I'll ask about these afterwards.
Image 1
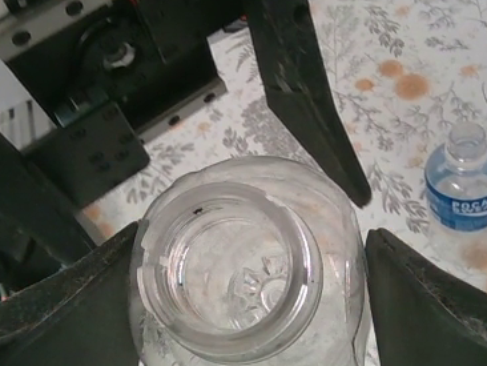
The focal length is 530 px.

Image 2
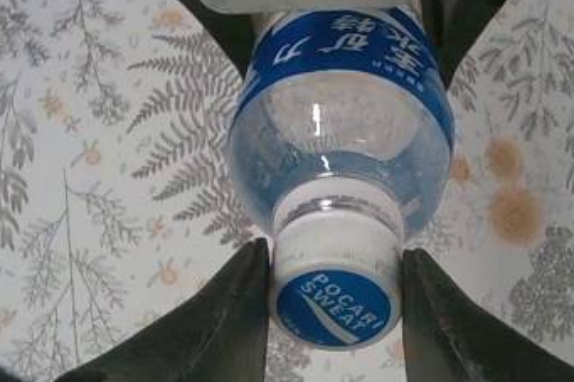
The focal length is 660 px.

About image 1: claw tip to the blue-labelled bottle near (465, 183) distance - 28.1cm
